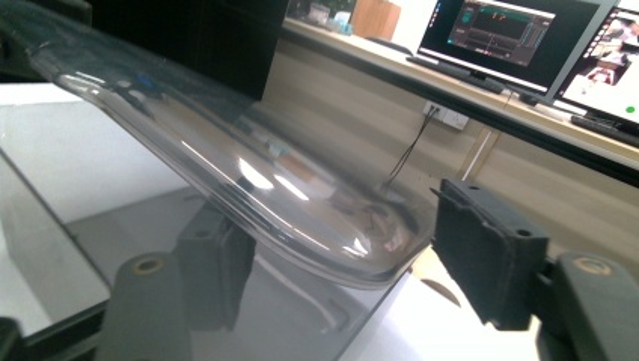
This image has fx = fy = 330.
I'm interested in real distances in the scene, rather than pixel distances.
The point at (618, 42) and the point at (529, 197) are 25.5 inches apart.
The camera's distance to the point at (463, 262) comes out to 3.2 inches.
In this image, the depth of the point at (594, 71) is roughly 49.3 inches.
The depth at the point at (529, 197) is 48.5 inches.
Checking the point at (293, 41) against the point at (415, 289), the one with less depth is the point at (415, 289).
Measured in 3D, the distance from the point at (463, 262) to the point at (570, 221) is 55.8 inches.
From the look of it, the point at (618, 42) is 47.1 inches from the camera.
